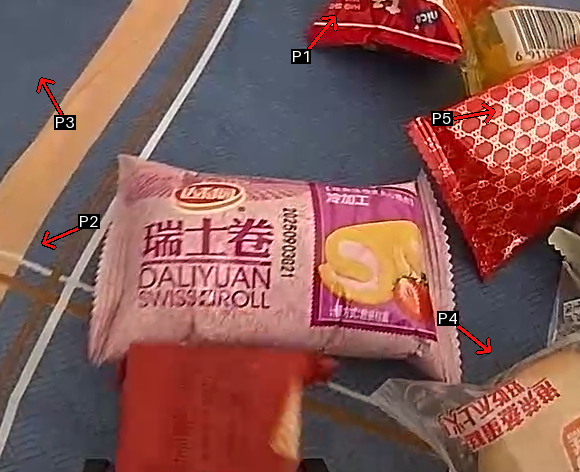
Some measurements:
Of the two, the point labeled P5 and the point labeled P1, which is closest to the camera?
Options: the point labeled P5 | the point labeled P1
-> the point labeled P5
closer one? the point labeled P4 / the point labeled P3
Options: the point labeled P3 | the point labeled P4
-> the point labeled P4
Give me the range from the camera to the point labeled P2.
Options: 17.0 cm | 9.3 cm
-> 17.0 cm
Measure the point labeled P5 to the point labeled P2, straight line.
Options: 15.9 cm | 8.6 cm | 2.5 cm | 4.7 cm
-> 15.9 cm
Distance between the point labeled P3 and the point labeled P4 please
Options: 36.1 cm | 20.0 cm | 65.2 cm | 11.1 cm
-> 20.0 cm
